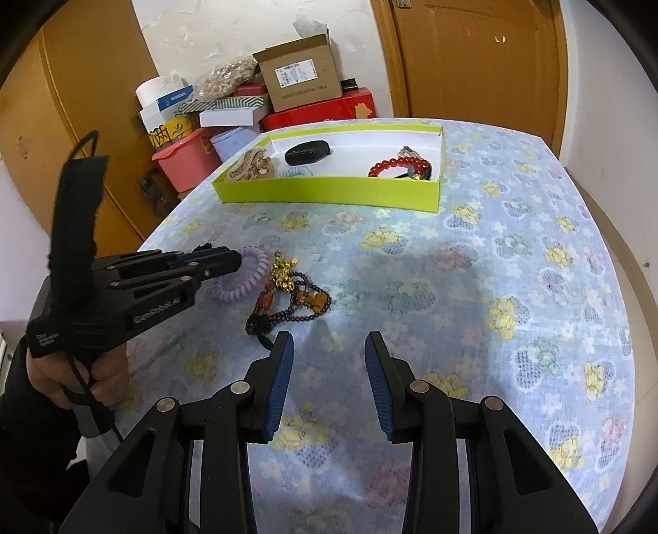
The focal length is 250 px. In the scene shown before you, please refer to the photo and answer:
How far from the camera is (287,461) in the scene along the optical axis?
0.368 ft

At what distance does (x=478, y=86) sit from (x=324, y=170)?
94.4 centimetres

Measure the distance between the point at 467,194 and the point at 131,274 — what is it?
1.014 ft

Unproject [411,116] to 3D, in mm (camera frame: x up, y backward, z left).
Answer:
(651, -841, -340)

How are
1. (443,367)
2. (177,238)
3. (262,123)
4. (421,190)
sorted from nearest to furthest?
(443,367) → (421,190) → (177,238) → (262,123)

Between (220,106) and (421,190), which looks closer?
(421,190)

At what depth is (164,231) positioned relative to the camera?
0.32m

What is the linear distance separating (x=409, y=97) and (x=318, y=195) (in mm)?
875

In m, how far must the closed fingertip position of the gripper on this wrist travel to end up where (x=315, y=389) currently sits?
0.03

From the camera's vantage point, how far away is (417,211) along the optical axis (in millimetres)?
215

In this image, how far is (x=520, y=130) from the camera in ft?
2.48

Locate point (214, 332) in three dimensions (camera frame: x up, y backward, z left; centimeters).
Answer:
(-4.4, -18.1, 8.9)

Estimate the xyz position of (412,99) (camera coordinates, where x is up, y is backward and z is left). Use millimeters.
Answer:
(687, -770, -331)

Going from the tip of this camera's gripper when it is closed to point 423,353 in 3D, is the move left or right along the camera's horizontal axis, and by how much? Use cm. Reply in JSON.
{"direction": "right", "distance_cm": 5.5}

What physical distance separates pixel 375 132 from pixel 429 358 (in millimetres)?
300

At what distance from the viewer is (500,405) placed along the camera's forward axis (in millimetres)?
61

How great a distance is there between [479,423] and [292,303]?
0.14m

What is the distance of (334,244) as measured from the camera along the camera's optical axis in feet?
0.69

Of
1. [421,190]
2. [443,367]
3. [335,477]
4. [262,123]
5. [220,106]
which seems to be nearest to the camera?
[335,477]

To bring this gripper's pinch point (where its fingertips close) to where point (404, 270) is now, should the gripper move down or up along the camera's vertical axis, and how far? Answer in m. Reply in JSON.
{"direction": "up", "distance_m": 0.040}

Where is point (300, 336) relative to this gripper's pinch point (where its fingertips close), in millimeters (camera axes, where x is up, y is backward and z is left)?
(-3, -34, 19)

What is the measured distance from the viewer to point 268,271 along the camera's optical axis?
0.20m

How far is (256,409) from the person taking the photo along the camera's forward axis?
0.07 metres

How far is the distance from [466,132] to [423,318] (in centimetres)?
34.4

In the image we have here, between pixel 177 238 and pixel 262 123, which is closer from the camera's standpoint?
pixel 177 238

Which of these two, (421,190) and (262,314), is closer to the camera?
(262,314)

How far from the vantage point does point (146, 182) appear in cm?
71.8
